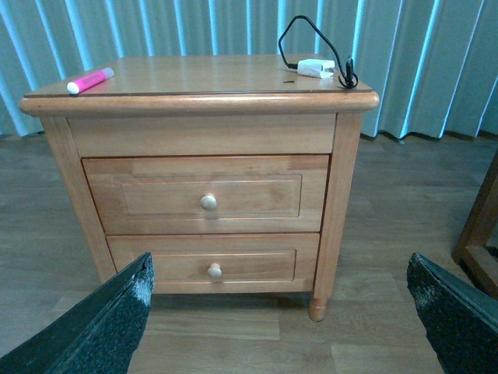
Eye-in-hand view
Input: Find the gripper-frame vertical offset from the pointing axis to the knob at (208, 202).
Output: Shift 182 mm down.
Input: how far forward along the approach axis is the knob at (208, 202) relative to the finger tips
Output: Around 325 mm to go.
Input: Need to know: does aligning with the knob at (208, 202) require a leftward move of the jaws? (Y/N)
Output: Y
